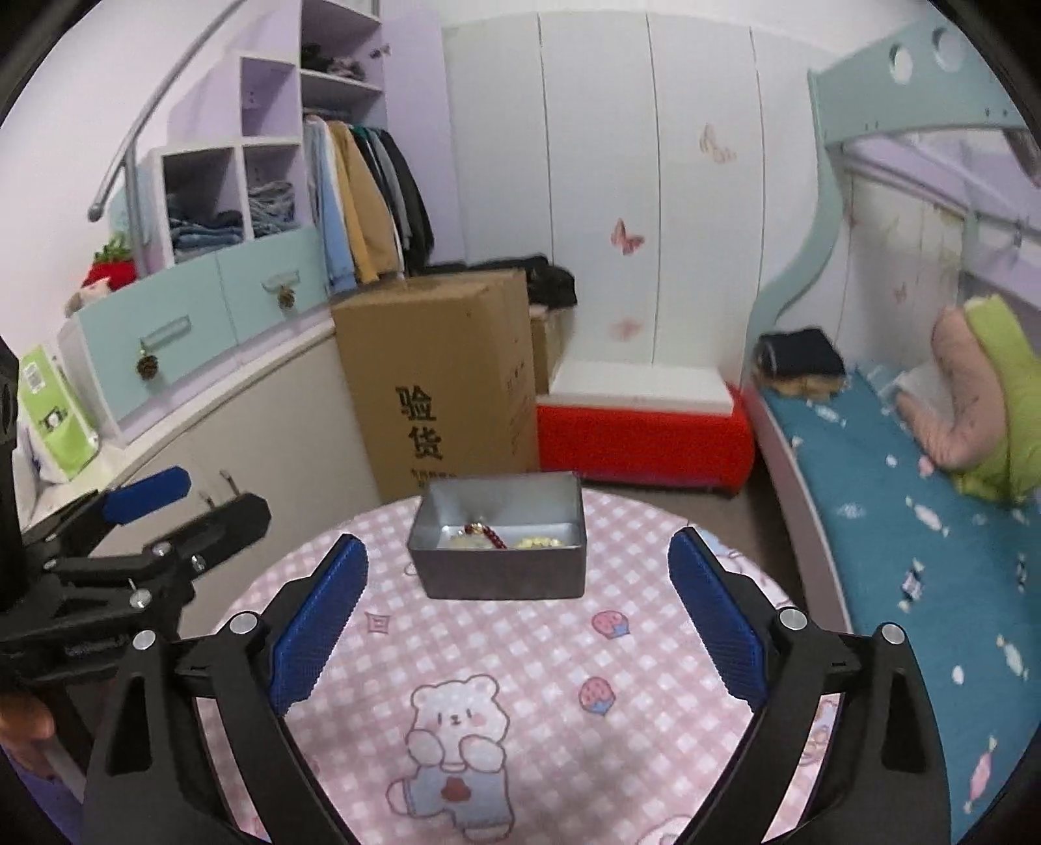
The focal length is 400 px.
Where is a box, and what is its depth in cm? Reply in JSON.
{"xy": [435, 353], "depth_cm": 92.3}
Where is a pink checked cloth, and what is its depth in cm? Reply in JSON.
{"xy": [587, 720], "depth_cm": 23.0}
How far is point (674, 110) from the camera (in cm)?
99.1
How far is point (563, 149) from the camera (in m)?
1.185
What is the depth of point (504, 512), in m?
0.401
